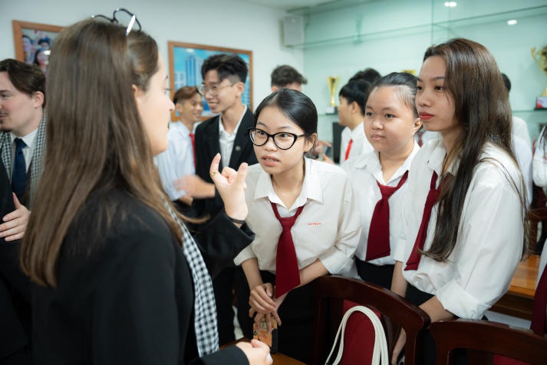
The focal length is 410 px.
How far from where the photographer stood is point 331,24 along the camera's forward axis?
5.57 metres

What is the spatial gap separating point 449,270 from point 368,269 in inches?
22.6

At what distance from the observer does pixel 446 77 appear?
4.30ft

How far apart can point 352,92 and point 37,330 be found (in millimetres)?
2654

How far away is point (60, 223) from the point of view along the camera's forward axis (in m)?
0.70

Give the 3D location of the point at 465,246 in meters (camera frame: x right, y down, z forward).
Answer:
(0.58, 0.19, 1.24)

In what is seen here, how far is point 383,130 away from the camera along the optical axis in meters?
1.82

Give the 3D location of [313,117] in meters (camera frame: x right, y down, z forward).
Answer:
(0.16, -0.27, 1.66)

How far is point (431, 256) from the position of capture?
1.32 metres

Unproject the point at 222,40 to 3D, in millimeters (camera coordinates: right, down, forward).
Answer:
(-651, -1797, 5148)

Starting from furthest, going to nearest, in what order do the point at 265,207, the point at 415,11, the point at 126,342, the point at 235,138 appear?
the point at 415,11 > the point at 235,138 > the point at 265,207 > the point at 126,342

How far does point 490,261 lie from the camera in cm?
119

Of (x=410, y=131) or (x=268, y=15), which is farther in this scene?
(x=268, y=15)

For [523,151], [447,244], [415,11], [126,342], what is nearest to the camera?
[126,342]

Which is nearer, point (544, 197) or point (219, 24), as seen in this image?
point (544, 197)

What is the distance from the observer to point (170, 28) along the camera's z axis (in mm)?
4629

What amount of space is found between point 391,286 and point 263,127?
2.81 feet

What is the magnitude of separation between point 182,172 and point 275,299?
6.85ft

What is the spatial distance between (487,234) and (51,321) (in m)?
1.12

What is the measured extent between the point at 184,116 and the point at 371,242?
9.59ft

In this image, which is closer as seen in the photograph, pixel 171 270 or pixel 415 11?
pixel 171 270

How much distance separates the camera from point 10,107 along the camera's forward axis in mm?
1860

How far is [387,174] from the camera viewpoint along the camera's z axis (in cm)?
188
